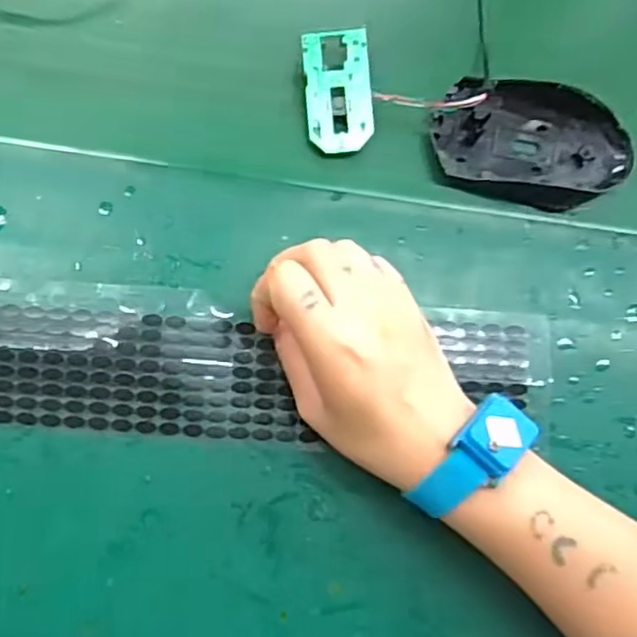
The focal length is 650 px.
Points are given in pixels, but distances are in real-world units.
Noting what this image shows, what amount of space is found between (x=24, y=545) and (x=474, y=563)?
233mm

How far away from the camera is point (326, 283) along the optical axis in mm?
308

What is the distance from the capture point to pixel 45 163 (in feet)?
1.14

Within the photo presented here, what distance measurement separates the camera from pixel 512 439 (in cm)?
30.3

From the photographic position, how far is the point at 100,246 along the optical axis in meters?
0.35

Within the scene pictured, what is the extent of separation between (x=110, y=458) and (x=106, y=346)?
58 millimetres

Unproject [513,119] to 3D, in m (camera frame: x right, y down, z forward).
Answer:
(0.111, -0.114, 0.404)

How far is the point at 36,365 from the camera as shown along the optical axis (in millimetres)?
320

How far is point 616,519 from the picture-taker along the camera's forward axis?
12.55 inches

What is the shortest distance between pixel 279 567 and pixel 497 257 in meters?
0.21

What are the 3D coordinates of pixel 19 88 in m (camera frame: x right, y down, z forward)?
(-0.170, -0.129, 0.360)

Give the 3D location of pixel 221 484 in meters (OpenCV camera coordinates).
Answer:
(-0.052, 0.087, 0.331)

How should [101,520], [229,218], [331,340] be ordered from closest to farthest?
1. [331,340]
2. [101,520]
3. [229,218]

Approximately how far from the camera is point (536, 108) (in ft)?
1.34

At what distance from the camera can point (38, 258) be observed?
1.110ft

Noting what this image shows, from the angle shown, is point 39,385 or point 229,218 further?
point 229,218

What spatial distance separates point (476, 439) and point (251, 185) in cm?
18.3

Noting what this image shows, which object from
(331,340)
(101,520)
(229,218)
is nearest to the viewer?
(331,340)

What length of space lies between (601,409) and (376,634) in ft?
0.56

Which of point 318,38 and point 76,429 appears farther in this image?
point 318,38

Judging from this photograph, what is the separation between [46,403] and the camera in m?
0.32

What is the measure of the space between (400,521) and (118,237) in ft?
0.71

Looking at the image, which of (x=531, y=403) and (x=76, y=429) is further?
(x=531, y=403)
